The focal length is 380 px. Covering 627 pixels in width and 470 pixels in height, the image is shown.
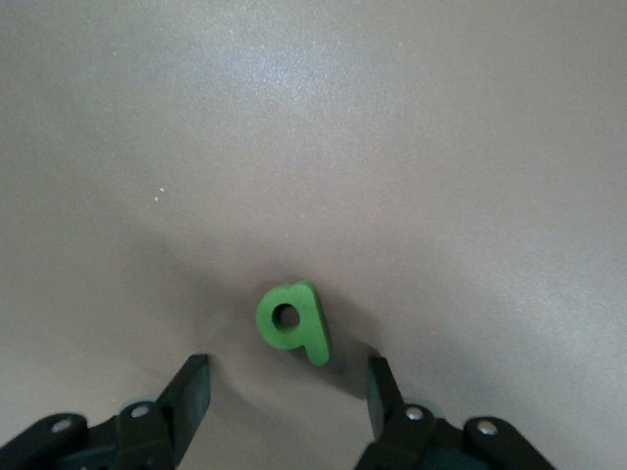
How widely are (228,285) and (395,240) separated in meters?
0.068

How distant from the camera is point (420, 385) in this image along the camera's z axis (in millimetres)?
153

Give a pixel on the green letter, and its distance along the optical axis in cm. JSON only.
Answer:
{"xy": [292, 319], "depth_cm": 15.0}

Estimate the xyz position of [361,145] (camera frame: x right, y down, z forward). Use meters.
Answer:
(0.017, -0.034, 0.143)

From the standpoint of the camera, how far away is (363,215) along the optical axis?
0.146m

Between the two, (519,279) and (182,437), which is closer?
(182,437)

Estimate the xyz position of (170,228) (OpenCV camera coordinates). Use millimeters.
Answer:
(-57, -3, 149)

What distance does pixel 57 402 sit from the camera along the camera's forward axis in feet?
0.520

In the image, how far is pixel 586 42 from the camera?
0.138 metres

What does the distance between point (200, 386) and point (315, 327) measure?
0.162 ft

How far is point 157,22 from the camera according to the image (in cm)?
14.0

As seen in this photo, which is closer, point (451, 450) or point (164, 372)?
point (451, 450)

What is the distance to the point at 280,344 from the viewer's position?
145 mm

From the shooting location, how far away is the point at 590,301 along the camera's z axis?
14.8cm

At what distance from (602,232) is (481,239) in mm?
46

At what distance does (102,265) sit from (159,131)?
58 millimetres

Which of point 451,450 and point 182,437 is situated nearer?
point 451,450

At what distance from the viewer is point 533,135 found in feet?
0.464
